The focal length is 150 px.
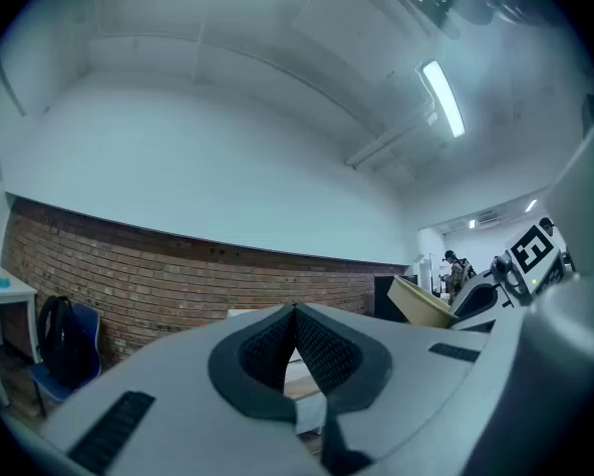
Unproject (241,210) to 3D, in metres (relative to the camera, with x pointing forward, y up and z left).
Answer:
(1.128, 0.216, 0.435)

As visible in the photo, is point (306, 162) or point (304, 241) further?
point (306, 162)

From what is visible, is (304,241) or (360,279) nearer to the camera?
(304,241)

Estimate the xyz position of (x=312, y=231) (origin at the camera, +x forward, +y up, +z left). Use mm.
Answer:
(1494, 65, -155)

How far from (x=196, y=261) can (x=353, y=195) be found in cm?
206.7

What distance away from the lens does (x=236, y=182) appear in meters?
1.144

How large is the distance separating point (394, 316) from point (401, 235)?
2.042 m

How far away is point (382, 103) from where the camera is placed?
1.618m

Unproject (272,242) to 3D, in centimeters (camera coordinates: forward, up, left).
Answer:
(122.6, -3.7, 20.1)

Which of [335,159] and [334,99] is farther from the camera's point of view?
[335,159]

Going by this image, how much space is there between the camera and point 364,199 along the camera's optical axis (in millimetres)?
2247

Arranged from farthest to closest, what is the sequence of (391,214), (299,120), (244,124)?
(391,214), (299,120), (244,124)

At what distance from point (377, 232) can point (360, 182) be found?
0.856 meters

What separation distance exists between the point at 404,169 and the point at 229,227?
3596mm

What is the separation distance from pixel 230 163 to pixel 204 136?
364 mm

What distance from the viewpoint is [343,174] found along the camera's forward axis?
2.051 m

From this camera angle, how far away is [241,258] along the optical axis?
118.7 cm

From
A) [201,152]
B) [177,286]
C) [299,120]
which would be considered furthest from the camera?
[299,120]

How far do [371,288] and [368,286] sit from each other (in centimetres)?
9.5

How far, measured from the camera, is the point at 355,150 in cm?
237.4

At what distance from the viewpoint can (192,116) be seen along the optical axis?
981 millimetres

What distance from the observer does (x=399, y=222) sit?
9.805ft

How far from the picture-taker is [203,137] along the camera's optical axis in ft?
3.368
